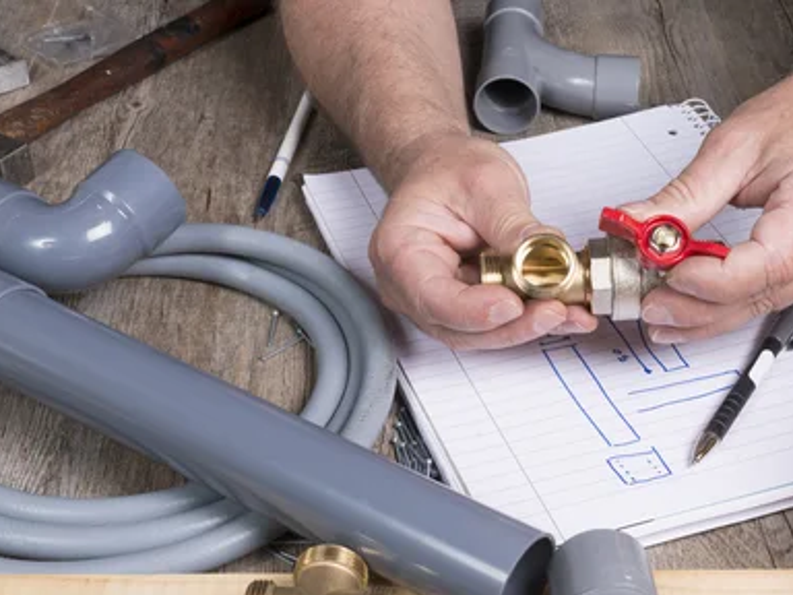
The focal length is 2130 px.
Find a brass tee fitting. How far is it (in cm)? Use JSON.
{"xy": [575, 273], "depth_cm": 95.3}
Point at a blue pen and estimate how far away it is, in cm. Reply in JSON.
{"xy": [283, 155], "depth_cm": 115.4}
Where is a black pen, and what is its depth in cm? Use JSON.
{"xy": [758, 368], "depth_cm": 99.8}
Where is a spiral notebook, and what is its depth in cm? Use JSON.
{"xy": [639, 387], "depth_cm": 100.3}
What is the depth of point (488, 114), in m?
1.208
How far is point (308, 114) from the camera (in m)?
1.203
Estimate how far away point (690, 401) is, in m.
0.993
